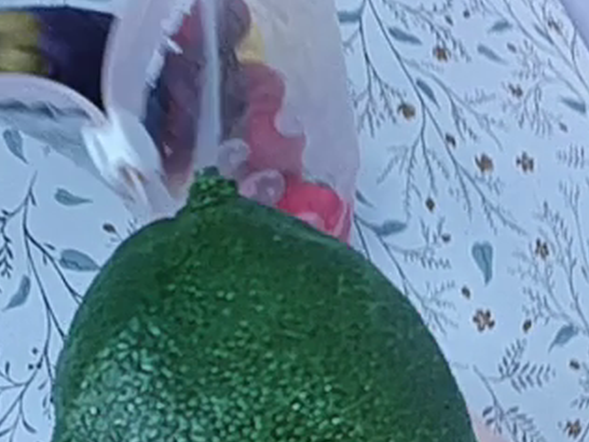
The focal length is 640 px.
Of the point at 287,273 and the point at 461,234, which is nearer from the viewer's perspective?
the point at 287,273

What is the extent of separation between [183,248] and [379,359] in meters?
0.03

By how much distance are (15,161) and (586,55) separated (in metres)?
0.52

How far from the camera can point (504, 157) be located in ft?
1.61

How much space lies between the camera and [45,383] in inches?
14.15

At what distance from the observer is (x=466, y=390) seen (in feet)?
1.35

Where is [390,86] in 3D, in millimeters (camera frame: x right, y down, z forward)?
(77, -106, 496)

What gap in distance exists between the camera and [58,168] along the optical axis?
413 mm

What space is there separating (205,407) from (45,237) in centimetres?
36.2

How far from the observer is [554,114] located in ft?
1.71

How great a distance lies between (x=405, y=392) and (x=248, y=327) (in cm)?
1.9

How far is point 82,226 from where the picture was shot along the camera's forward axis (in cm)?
40.2

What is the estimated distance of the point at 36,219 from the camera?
15.63 inches

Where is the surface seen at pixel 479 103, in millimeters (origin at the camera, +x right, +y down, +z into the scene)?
(155, -97, 508)

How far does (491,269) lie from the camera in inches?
17.74

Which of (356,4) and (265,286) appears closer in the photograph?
(265,286)

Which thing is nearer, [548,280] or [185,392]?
[185,392]

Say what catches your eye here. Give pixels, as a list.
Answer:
- bag [92,2]
